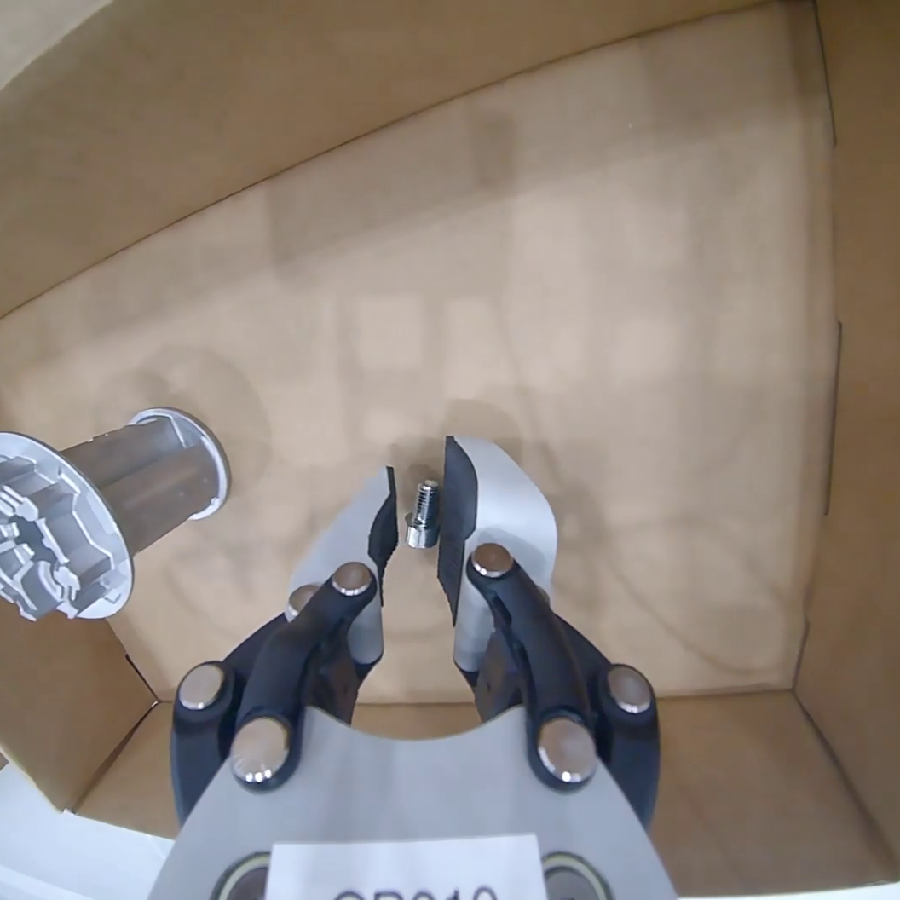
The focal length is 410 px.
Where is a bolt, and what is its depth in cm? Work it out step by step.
Pixel: (421, 523)
Edges: (422, 481), (422, 548)
Apparent size = 548 - 481 = 67 px
True size ~ 2.0 cm
Depth = focal length * true size / apparent size = 410 * 2.0 / 67 = 12.2 cm
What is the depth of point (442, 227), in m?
0.12
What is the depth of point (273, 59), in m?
0.07
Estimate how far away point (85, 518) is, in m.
0.11
